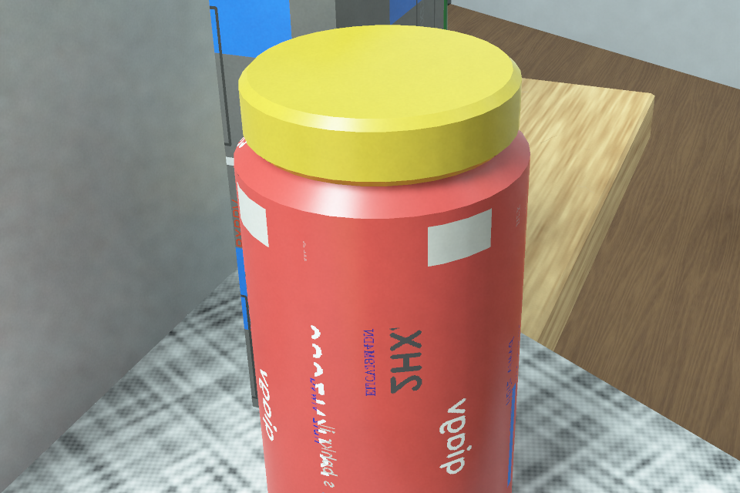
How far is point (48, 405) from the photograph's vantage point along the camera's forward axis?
1.079ft

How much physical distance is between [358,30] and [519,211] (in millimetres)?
62

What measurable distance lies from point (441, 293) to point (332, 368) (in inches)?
1.22

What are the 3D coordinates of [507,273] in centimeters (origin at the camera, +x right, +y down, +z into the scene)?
(3.1, 0.6, 23.3)

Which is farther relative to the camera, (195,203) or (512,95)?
(195,203)

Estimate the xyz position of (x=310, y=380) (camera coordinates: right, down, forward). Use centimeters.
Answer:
(-1.4, 3.1, 23.6)

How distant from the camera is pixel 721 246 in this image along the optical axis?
208.9 cm

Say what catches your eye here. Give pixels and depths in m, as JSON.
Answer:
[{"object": "jar", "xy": [385, 259], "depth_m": 0.214}]

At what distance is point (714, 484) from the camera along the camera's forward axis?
310mm

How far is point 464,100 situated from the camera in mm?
210

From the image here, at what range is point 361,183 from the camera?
20.9 cm

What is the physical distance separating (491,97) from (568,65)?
290.3cm

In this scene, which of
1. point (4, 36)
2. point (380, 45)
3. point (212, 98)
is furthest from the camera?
point (212, 98)

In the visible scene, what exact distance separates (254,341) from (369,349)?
39 millimetres

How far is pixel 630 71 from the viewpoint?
116.72 inches

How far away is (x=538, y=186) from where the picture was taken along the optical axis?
486mm

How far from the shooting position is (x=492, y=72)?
0.735 ft

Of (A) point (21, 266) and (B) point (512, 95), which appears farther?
(A) point (21, 266)
